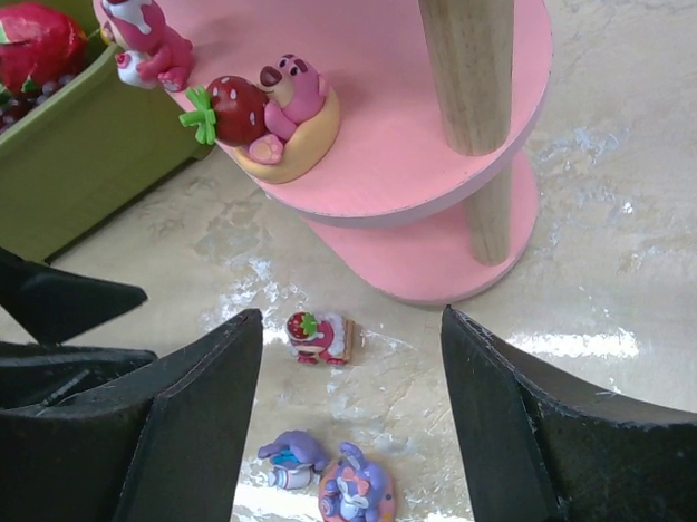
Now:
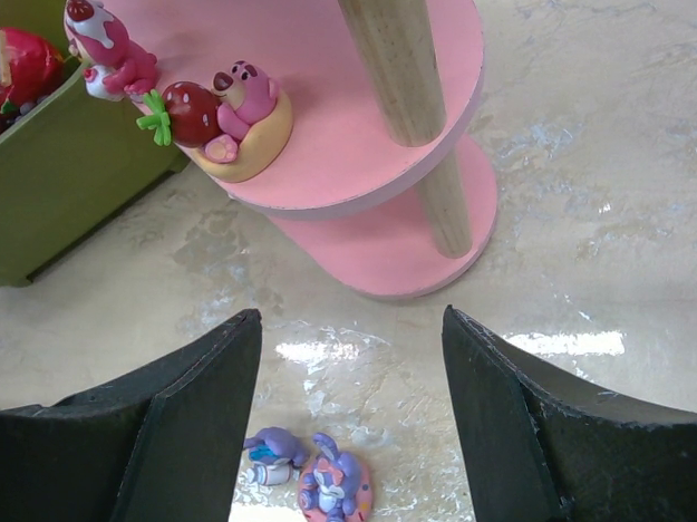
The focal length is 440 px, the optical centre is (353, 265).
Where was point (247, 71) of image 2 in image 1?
[296, 66]
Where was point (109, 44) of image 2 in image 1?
[147, 29]
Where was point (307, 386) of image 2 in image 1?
[329, 388]
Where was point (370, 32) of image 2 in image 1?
[451, 35]
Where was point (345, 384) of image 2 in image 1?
[369, 388]
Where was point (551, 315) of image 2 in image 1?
[588, 329]
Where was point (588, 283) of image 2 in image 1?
[629, 298]
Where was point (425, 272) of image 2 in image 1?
[458, 279]
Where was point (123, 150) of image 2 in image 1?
[147, 135]
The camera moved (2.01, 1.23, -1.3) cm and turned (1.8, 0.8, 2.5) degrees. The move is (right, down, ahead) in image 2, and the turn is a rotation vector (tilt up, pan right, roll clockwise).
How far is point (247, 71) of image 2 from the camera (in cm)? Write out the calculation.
In image 1: (296, 66)
Lens distortion: small
With the camera's turn undone = (296, 66) rotated by (-1.8, -0.8, -2.5) degrees = (282, 85)
Shift in x = 282 - 247 = 35 px
Pixels from centre = 282 - 353 = -71 px
Depth = (focal length · move right - pixels from centre · move ahead) / shift = (440 · 2.01 - (-71) · (-1.3)) / 35 = (884.4 - 92.3) / 35 = 792.1 / 35 = 22.6 cm
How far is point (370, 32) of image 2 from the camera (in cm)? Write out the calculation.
In image 1: (451, 35)
Lens distortion: small
With the camera's turn undone = (451, 35) rotated by (-1.8, -0.8, -2.5) degrees = (433, 49)
Shift in x = 433 - 370 = 63 px
Pixels from centre = 433 - 353 = 80 px
Depth = (focal length · move right - pixels from centre · move ahead) / shift = (440 · 2.01 - 80 · (-1.3)) / 63 = (884.4 - (-104)) / 63 = 988.4 / 63 = 15.7 cm
